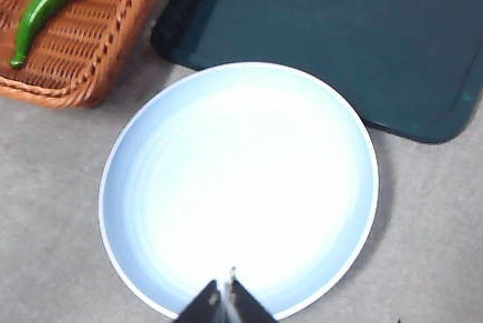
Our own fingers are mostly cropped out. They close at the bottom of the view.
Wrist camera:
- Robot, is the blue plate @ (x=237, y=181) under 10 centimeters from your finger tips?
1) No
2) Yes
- 1) No
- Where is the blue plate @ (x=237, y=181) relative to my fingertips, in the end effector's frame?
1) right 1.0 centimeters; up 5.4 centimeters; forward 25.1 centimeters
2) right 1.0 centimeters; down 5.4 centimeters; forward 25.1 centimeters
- 2) right 1.0 centimeters; down 5.4 centimeters; forward 25.1 centimeters
